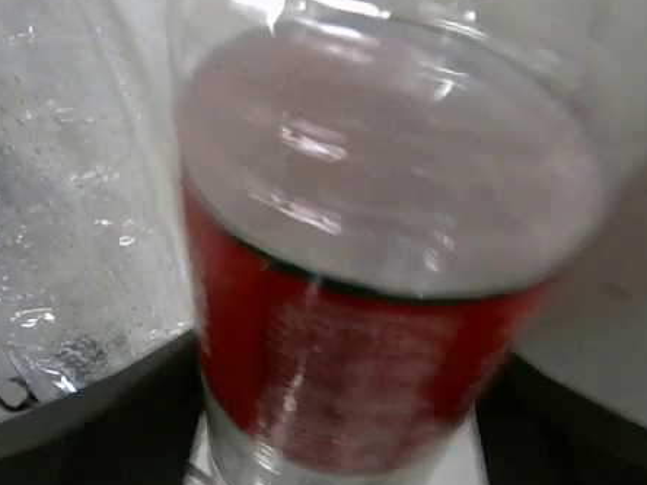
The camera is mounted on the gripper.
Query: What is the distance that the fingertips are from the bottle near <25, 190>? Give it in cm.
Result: About 15.6 centimeters.
